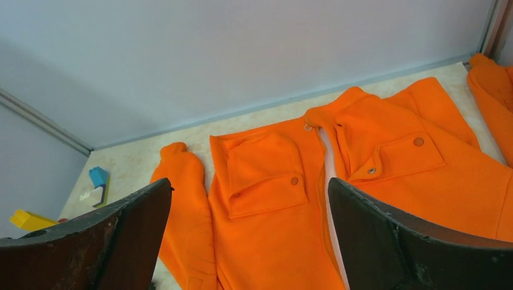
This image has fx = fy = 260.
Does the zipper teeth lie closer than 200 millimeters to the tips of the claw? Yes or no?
No.
